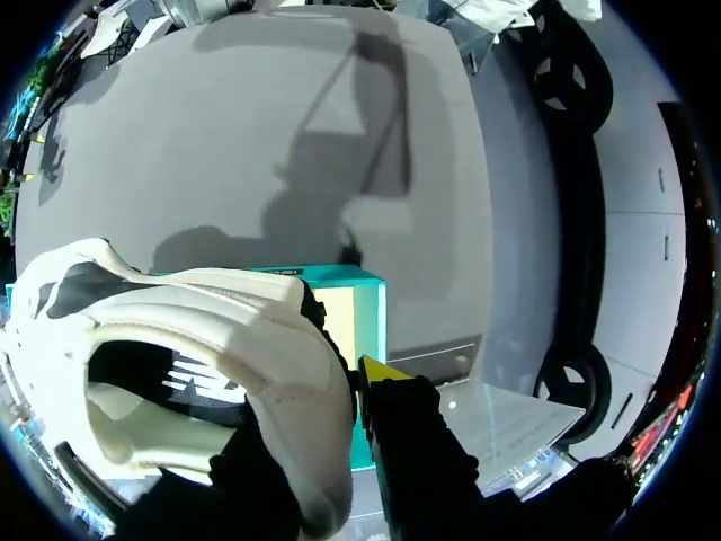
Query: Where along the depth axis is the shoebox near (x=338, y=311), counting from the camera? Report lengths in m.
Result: It's 0.370 m away.
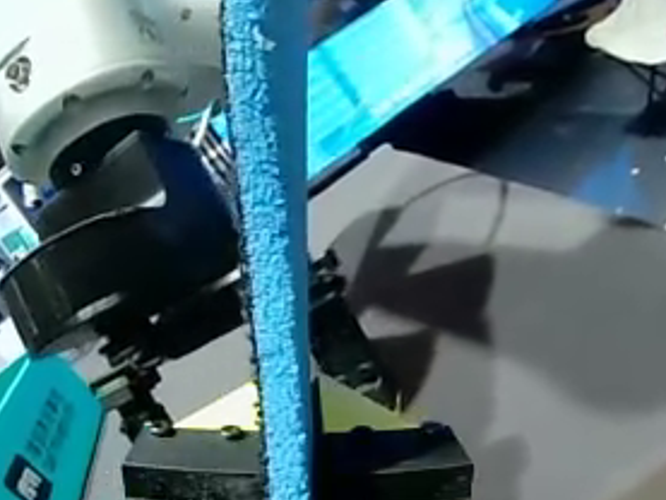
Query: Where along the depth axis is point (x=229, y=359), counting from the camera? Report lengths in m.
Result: It's 0.607 m away.
